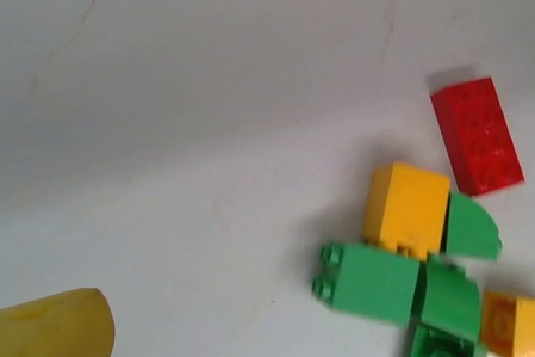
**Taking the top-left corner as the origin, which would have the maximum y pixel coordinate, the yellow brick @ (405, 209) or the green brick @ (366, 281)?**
the green brick

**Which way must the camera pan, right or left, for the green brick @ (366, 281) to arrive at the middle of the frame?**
right

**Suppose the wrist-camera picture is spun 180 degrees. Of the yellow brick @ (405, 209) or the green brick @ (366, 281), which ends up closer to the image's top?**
the green brick

